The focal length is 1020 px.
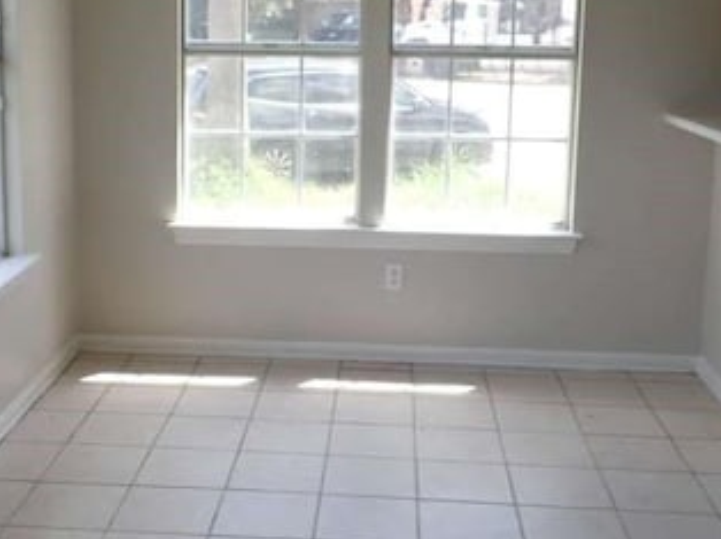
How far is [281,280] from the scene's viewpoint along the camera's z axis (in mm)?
4329

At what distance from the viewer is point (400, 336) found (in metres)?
4.39

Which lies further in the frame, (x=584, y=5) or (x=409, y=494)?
(x=584, y=5)

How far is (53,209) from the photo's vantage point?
3.97 metres

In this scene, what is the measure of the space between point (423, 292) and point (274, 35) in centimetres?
124

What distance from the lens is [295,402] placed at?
154 inches

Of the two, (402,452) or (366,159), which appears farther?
(366,159)

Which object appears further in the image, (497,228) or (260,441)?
(497,228)

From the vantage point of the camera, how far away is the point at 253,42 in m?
4.14

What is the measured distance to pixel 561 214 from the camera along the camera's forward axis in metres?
4.29

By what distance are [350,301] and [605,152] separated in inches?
47.5

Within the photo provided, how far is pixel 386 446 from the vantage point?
357 centimetres

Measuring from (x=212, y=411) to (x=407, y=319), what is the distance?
0.98 metres

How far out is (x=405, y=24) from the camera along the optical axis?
13.5ft

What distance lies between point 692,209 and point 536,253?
2.11 ft

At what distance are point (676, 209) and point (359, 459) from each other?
1727mm

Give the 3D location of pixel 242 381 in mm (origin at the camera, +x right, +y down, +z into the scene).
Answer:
(-476, 446, 4112)

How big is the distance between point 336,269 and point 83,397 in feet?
3.78

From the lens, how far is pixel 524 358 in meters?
4.40

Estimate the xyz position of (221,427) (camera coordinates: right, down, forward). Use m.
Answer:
(-0.50, 0.56, 3.67)

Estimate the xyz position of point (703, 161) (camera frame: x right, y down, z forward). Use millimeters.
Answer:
(1363, -437, 4165)
